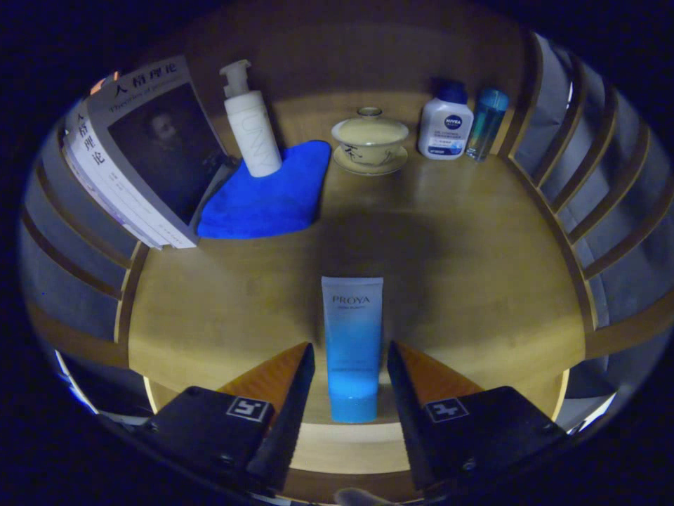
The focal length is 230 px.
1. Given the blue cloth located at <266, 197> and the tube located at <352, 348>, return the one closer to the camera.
tube
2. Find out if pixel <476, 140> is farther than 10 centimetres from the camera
yes
